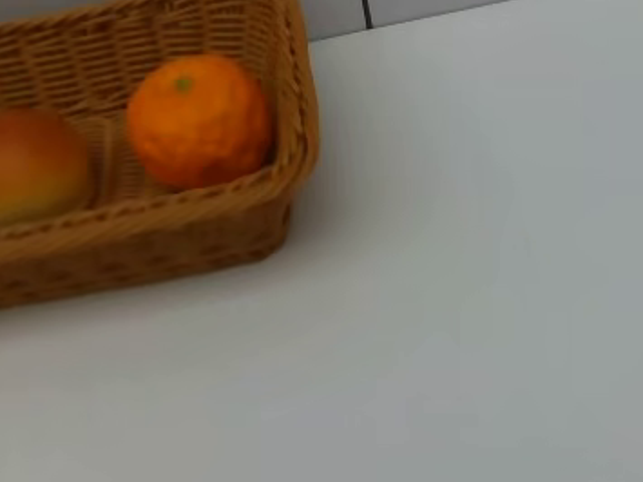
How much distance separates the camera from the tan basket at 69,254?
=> 496 millimetres.
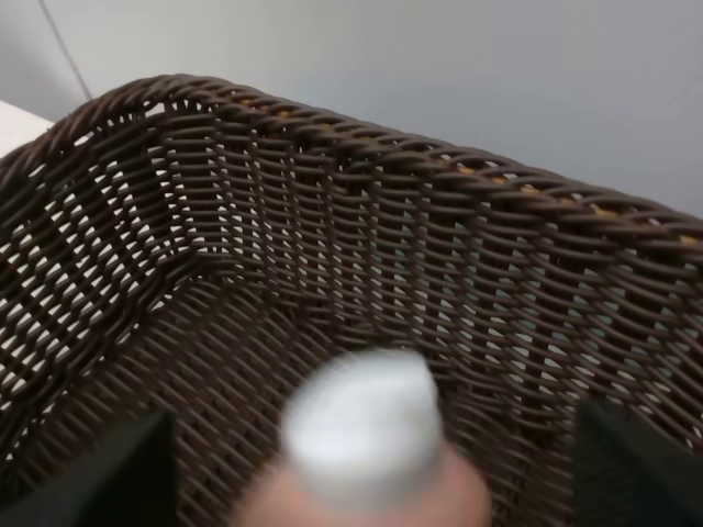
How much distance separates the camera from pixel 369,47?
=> 376 millimetres.
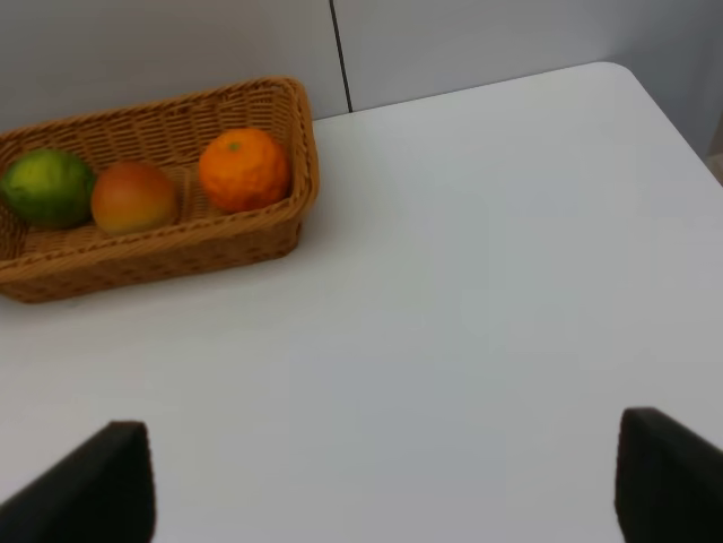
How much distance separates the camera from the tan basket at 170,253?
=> 502 millimetres.
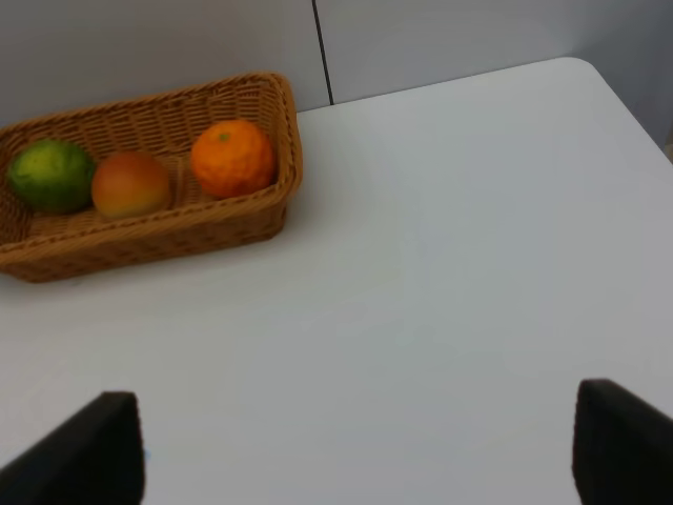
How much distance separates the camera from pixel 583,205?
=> 518 millimetres.
